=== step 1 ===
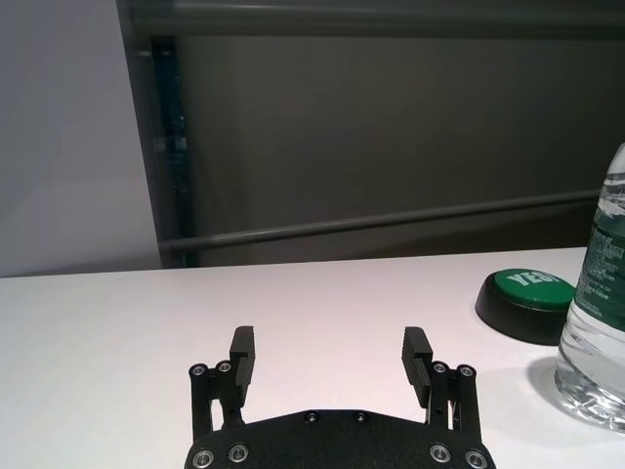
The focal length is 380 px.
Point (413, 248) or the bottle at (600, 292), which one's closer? the bottle at (600, 292)
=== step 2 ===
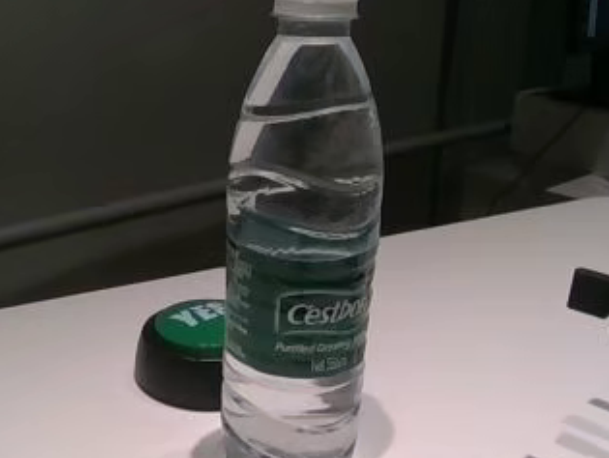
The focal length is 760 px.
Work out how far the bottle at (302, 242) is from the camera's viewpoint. approx. 299 mm
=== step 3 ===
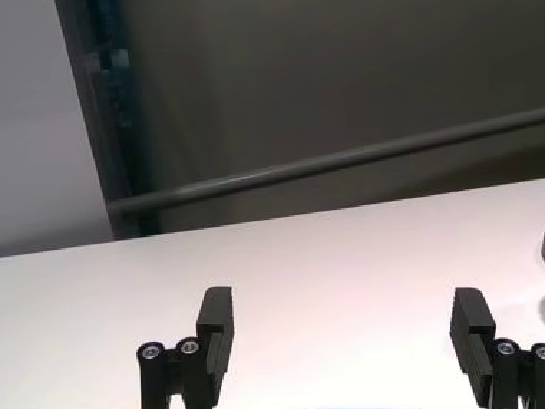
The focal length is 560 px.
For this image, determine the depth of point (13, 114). approx. 478 mm
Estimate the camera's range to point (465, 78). approx. 928 mm
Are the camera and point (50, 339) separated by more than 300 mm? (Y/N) Y
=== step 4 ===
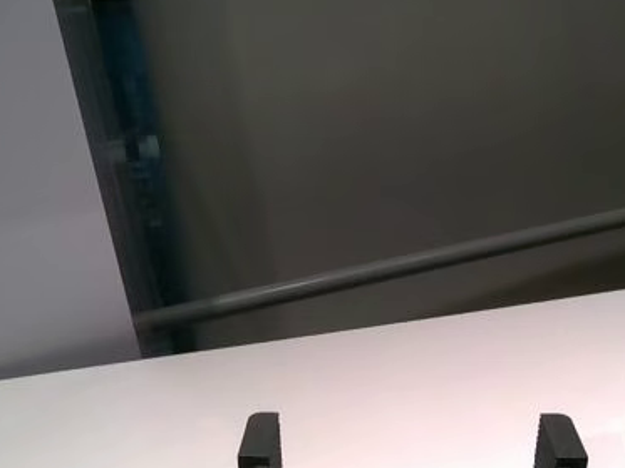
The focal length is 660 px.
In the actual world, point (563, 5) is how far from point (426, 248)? approx. 385 mm
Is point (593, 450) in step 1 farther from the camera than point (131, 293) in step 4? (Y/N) N
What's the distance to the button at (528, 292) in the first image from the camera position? approx. 320 mm
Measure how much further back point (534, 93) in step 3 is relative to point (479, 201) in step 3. approx. 482 mm
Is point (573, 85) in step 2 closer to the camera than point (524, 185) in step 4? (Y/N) N
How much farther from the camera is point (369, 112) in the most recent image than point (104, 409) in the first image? 623 mm
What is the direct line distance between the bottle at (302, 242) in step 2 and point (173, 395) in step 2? approx. 152 mm
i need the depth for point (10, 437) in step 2 approx. 368 mm
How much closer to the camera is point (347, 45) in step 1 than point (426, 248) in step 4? 154 mm
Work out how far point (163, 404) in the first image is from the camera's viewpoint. approx. 259 mm
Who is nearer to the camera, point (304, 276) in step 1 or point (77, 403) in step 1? point (77, 403) in step 1
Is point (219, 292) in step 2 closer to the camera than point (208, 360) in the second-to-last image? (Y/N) N
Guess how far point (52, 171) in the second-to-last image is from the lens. approx. 502 mm
